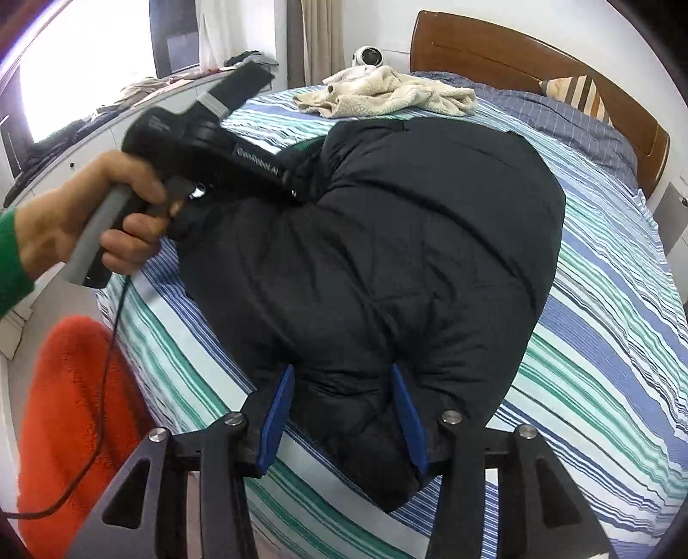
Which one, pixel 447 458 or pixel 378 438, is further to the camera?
pixel 378 438

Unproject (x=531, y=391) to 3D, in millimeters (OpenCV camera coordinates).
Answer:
(164, 81, 171)

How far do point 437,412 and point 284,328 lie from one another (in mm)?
75

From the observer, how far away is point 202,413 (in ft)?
0.447

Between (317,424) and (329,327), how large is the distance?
0.047 m

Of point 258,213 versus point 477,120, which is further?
point 477,120

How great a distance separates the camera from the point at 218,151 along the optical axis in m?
0.118

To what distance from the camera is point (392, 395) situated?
0.373 feet

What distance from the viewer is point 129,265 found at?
0.134m

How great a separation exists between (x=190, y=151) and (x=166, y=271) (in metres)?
0.127

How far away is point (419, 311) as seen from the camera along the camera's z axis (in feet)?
0.393

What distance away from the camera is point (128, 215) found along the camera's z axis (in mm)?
120

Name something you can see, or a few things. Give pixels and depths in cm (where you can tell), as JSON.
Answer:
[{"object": "orange-red fleece", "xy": [72, 408]}, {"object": "cream fleece garment", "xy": [387, 94], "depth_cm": 53.5}, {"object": "bed", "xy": [602, 344]}, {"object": "jacket", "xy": [408, 237]}, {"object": "wooden headboard", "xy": [515, 56]}, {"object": "striped pillow", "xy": [575, 93]}]

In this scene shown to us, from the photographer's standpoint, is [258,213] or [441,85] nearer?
[258,213]

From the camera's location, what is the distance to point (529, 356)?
189 mm

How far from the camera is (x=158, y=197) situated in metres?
0.127

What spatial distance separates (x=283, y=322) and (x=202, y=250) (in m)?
0.072

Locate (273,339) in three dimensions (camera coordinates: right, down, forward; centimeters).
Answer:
(-3.2, 2.0, 12.0)
